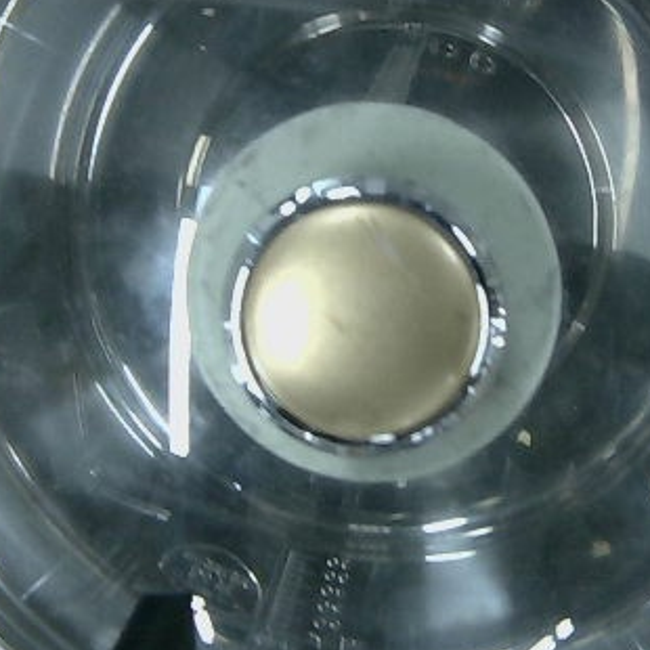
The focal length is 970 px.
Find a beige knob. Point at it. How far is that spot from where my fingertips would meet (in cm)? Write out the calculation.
Where the fingertips would meet: pixel (487, 613), depth ≈ 16.0 cm
Beige knob: pixel (359, 302), depth ≈ 14.9 cm
Forward = object depth − fingertip depth = 14.9 − 16.0 = -1.1 cm
Right of the fingertips ≈ -2.0 cm
Down from the fingertips ≈ -5.2 cm
Straight-line distance = √(forward² + right² + down²) = √((-1.1)² + (-2.0)² + (-5.2)²) = 5.7 cm
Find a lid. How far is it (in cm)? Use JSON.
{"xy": [382, 225], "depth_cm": 14.9}
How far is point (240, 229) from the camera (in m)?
0.17
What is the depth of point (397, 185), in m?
0.15
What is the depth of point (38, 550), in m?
0.23
